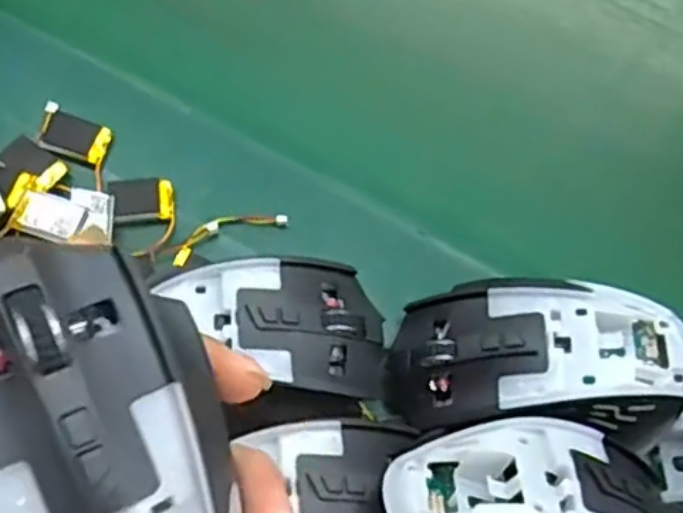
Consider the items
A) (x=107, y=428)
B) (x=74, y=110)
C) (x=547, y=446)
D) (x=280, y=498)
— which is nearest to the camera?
(x=107, y=428)

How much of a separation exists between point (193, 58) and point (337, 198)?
123 mm

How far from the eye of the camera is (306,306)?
0.327 metres

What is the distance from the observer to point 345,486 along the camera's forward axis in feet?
0.951

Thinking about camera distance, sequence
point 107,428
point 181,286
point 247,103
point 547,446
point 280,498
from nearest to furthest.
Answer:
1. point 107,428
2. point 280,498
3. point 547,446
4. point 181,286
5. point 247,103

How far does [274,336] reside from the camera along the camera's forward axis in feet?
1.028

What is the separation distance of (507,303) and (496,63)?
18.4 centimetres

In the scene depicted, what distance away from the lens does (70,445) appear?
171mm

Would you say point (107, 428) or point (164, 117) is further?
point (164, 117)

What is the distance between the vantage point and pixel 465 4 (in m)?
0.472

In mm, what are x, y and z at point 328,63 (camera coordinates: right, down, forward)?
(-9, -110, 468)

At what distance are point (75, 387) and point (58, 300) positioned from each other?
0.90 inches

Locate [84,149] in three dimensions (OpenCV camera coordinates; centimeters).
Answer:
(-12.7, -5.3, 38.9)

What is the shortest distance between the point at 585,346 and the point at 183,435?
0.612 ft

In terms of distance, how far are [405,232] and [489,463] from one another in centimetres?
13.7

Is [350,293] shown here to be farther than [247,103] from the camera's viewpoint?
No

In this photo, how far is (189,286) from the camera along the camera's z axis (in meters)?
0.322

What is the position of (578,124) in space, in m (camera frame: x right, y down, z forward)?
(0.125, -0.070, 0.454)

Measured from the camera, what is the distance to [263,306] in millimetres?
316

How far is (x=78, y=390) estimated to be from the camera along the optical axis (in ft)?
0.576

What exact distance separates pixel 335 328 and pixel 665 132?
0.237 m

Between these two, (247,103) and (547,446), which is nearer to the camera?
(547,446)

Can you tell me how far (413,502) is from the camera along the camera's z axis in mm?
280
